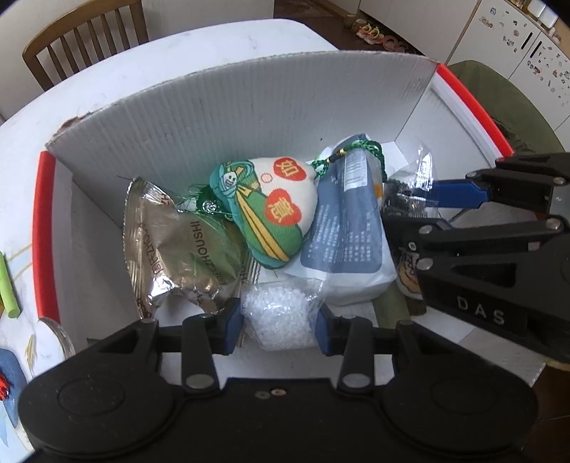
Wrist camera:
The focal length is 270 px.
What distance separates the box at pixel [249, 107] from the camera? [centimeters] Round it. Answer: 15 cm.
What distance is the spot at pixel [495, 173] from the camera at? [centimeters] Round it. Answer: 11 cm.
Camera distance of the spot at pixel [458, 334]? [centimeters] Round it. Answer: 18 cm.
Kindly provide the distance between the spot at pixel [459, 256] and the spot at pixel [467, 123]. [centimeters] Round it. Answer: 14 cm.
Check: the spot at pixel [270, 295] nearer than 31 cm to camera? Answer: Yep.
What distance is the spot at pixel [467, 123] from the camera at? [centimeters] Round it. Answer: 15 cm.
